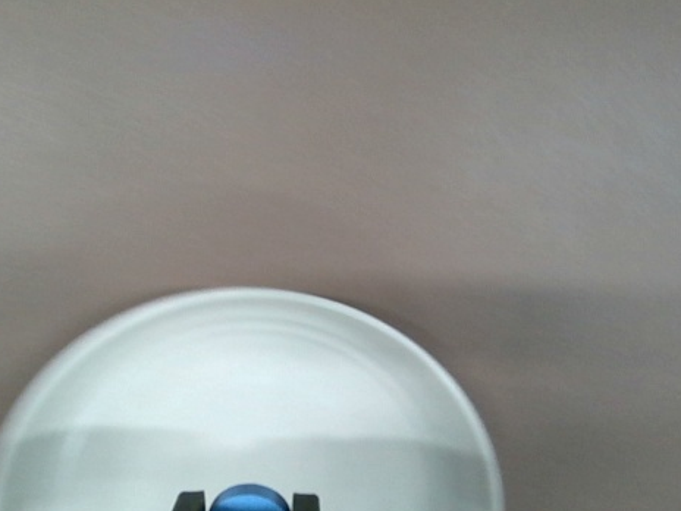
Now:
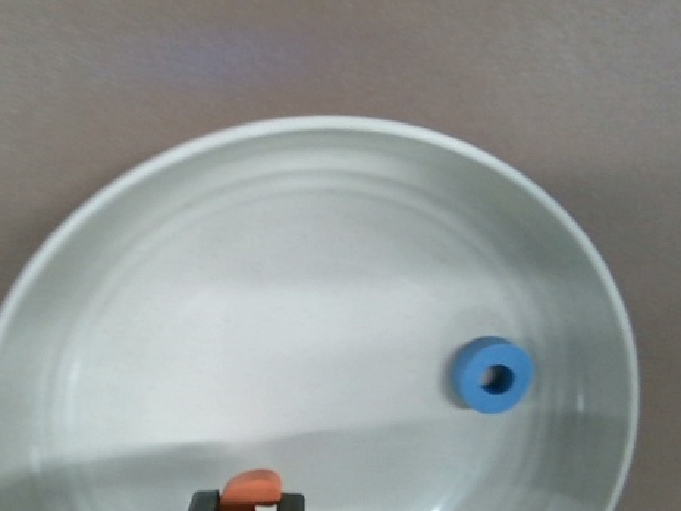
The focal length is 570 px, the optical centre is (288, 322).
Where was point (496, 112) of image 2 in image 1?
[413, 290]
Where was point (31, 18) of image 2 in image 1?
[86, 193]
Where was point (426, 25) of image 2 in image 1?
[364, 226]
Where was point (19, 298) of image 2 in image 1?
[45, 390]
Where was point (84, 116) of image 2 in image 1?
[112, 261]
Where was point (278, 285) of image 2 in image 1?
[237, 397]
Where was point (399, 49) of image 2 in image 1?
[344, 240]
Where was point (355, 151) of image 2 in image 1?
[300, 313]
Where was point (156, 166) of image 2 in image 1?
[155, 312]
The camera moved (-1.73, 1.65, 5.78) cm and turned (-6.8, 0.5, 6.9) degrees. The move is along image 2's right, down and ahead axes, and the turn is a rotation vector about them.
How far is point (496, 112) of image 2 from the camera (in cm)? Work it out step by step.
Match in image 1: (413, 290)
Lens distortion: small
Without the rotation = (413, 290) rotated by (6.8, -0.5, -6.9) degrees = (401, 207)
Parallax in x = 401 - 496 = -95 px
Pixels from centre = 401 - 288 = 113 px
Depth = (focal length * move right - pixels from centre * move ahead) / parallax = (570 * (-1.73) - 113 * 5.78) / (-95) = (-986.1 - 653.14) / (-95) = -1639.24 / (-95) = 17.3 cm
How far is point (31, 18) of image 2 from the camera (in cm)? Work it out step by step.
Match in image 1: (86, 193)
Lens distortion: small
Without the rotation = (86, 193) rotated by (6.8, -0.5, -6.9) degrees = (55, 146)
Parallax in y = 146 - 18 = 128 px
Pixels from centre = 146 - 322 = -176 px
Depth = (focal length * move down - pixels from centre * move ahead) / parallax = (570 * 1.65 - (-176) * 5.78) / 128 = (940.5 - (-1017.28)) / 128 = 1957.78 / 128 = 15.3 cm
